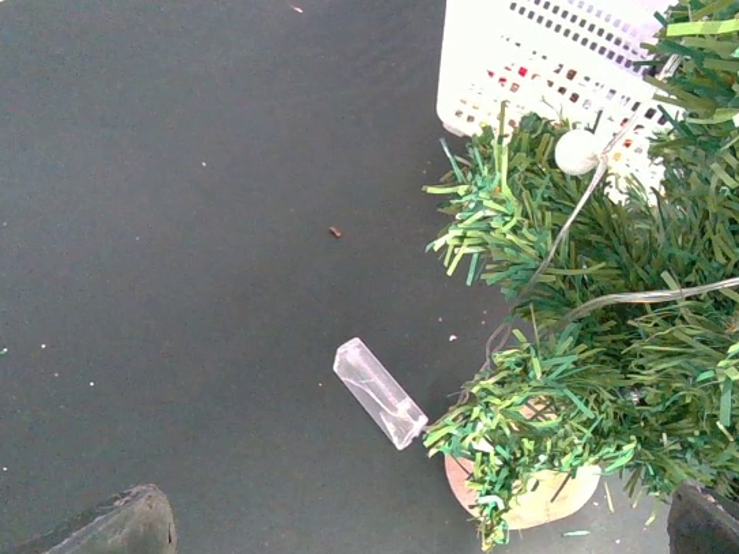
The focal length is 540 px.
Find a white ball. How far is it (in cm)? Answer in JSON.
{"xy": [577, 149], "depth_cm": 18.7}
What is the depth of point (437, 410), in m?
0.39
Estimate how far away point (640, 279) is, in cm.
21.0
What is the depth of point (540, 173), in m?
0.20
